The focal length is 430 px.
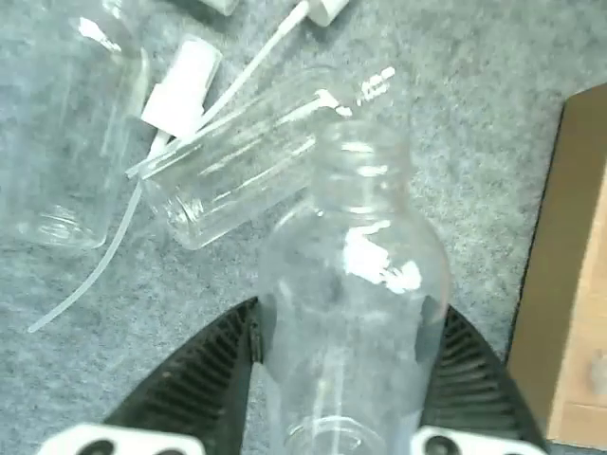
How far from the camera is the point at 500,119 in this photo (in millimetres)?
206

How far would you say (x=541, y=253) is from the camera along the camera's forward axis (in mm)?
203

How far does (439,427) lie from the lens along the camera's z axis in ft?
0.268

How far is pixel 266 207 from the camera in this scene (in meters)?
0.206

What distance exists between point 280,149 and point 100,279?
0.107 metres

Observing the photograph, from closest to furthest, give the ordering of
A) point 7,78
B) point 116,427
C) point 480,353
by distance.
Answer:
point 116,427
point 480,353
point 7,78

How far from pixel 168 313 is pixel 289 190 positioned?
85mm

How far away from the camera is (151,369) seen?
212 millimetres

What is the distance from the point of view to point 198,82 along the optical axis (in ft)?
0.601

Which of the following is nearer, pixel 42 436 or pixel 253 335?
pixel 253 335

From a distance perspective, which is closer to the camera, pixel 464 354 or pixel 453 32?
pixel 464 354

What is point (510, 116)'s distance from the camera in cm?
20.6

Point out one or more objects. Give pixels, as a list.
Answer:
- clear bottle (351, 237)

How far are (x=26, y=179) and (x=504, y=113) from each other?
0.227 meters

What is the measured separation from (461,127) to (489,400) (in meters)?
0.150

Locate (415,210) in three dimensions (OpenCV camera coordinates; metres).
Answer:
(0.050, -0.009, 0.210)

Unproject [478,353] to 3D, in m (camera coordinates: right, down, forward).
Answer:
(0.038, 0.029, 0.099)

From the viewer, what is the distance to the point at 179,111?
18.1cm
